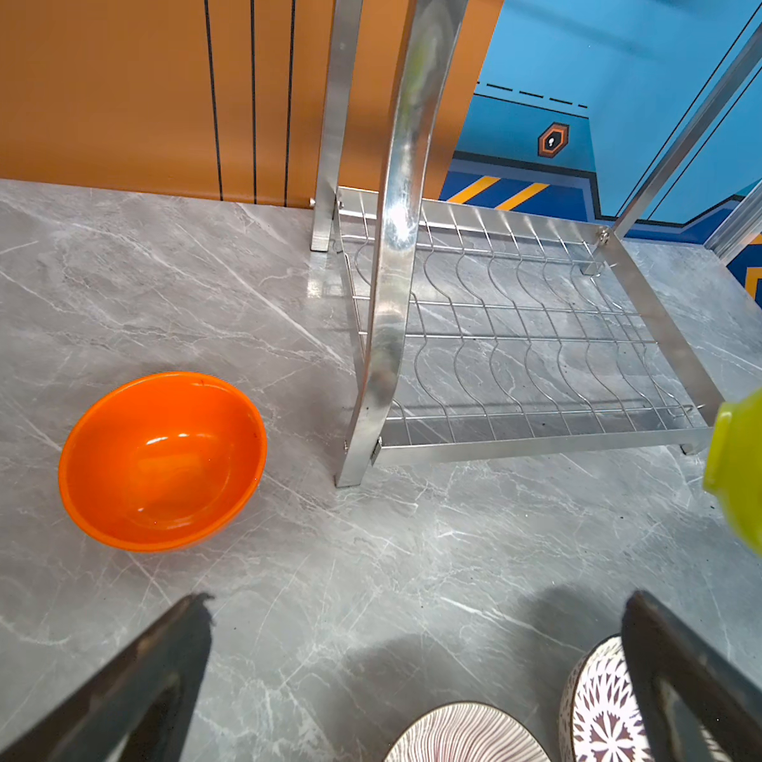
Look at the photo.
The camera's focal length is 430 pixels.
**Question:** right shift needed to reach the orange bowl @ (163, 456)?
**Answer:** no

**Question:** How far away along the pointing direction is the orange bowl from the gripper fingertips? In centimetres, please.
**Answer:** 17.1

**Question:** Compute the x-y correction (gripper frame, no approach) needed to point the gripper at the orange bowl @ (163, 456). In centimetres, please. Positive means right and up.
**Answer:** (-17.2, -8.8)

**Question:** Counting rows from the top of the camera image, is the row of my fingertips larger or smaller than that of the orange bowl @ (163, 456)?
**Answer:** larger

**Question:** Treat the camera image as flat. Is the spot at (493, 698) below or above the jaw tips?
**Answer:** below

